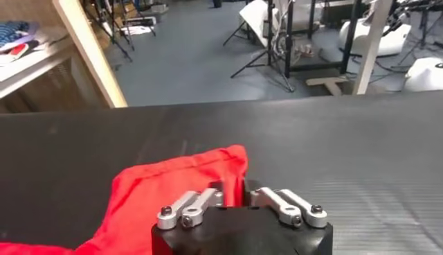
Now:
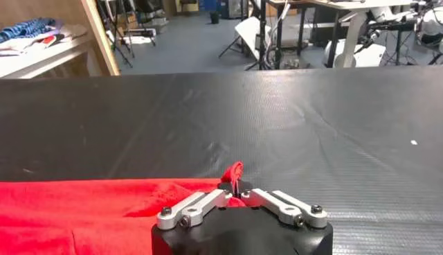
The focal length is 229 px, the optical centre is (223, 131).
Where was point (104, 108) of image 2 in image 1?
[54, 184]
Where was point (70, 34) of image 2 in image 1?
[46, 40]
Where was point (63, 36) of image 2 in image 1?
[37, 43]
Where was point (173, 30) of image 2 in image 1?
[174, 17]
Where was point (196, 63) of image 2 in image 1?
[200, 53]
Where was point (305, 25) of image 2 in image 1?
[317, 5]
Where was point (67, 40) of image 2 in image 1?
[42, 47]
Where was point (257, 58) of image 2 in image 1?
[265, 46]
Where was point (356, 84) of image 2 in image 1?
out of view
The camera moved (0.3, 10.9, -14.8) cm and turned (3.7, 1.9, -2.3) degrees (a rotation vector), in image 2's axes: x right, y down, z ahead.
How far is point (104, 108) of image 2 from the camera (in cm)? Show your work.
Same point in image 1: (54, 184)
Lens distortion: small
Corrected for the turn = (54, 184) rotated by (-3.7, -1.9, 2.3) degrees = (37, 194)
Shift in y = 194 - 108 = 86 px
Pixels from centre = 194 - 131 = 63 px
Depth = (focal length · move down - pixels from centre · move ahead) / shift = (229 · 10.9 - 63 · (-14.8)) / 86 = (2496.1 - (-932.4)) / 86 = 3428.5 / 86 = 39.9 cm
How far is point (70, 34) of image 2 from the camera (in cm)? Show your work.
Same point in image 1: (46, 40)
Lens distortion: small
Corrected for the turn = (46, 40) rotated by (-3.7, -1.9, 2.3) degrees = (42, 47)
Shift in x = 42 - 70 = -28 px
Pixels from centre = 42 - 223 = -181 px
Depth = (focal length · move right - pixels from centre · move ahead) / shift = (229 · 0.3 - (-181) · (-14.8)) / (-28) = (68.7 - 2678.8) / (-28) = -2610.1 / (-28) = 93.2 cm
